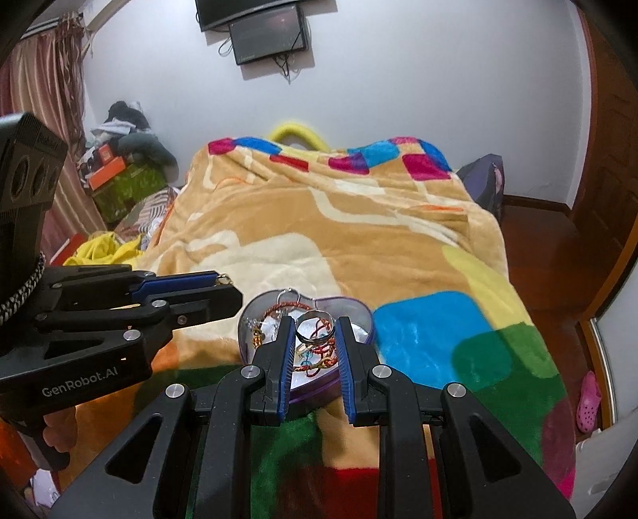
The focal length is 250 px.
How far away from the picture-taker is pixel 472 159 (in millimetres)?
1138

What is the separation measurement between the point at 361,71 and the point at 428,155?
0.81m

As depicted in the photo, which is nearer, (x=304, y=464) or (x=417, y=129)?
(x=304, y=464)

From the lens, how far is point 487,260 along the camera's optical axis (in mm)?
347

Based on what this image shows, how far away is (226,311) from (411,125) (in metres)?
1.39

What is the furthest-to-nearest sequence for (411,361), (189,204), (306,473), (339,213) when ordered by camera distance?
1. (189,204)
2. (339,213)
3. (411,361)
4. (306,473)

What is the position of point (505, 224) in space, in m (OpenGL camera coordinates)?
(1.179, 0.242, -1.128)

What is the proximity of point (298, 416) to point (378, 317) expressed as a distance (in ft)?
0.34

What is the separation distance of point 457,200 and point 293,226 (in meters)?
0.37

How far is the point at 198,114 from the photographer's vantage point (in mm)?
1240

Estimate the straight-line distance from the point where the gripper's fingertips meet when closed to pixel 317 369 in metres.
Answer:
0.03

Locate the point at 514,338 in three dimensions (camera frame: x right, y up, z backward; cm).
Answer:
(18.0, -6.5, -15.5)

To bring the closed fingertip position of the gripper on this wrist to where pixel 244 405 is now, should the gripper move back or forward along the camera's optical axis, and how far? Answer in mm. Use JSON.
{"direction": "back", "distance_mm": 65}

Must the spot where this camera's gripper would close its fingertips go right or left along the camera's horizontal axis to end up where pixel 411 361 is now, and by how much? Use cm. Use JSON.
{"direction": "right", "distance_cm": 7.3}

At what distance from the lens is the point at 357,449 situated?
116mm

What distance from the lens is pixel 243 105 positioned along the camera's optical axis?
118.6 cm

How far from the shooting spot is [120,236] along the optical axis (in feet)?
2.82

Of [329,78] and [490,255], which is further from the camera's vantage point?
[329,78]

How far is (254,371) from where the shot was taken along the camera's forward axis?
0.255ft

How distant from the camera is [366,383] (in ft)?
0.24

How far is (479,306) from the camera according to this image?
7.35 inches

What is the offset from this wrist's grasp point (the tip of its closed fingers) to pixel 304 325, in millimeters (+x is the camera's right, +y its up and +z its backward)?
(-6, -7, -43)

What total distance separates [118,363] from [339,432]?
129 mm

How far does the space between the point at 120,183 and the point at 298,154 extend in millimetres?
1278

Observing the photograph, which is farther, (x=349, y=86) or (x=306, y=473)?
(x=349, y=86)

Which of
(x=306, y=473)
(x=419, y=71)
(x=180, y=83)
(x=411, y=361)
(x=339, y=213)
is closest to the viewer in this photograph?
(x=306, y=473)

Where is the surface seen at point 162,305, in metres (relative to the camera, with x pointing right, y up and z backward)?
(-0.065, -0.018, -0.094)
